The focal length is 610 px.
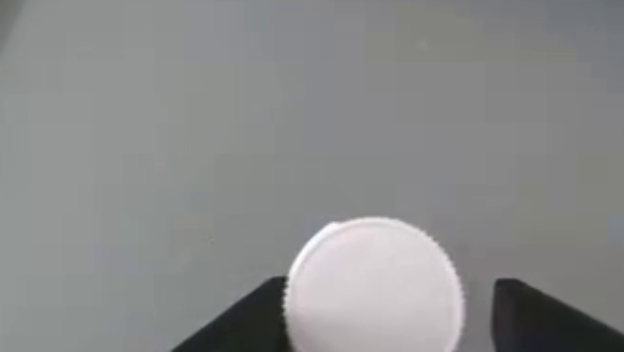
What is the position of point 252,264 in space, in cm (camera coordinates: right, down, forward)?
(-1.5, 2.3, 15.9)

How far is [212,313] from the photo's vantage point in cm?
15.9

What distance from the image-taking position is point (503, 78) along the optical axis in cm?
15.0

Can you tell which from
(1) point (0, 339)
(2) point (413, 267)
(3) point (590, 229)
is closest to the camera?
(2) point (413, 267)

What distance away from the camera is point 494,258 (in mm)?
145

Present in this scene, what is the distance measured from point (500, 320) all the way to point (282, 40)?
0.317ft

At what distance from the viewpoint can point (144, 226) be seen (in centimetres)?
16.8

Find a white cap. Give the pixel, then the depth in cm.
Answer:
[375,307], 8.4 cm

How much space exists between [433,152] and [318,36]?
43mm

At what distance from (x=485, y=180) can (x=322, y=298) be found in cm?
7.6

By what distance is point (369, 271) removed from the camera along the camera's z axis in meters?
0.09

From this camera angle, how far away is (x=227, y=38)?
0.555ft

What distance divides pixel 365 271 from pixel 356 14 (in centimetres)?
9.4

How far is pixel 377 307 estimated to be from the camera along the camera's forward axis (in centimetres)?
8.4

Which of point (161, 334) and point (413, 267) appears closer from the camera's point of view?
point (413, 267)

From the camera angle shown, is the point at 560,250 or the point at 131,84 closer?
the point at 560,250

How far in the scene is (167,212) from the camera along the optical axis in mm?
167

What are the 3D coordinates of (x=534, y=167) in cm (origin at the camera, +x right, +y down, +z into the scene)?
(5.4, -0.2, 14.6)
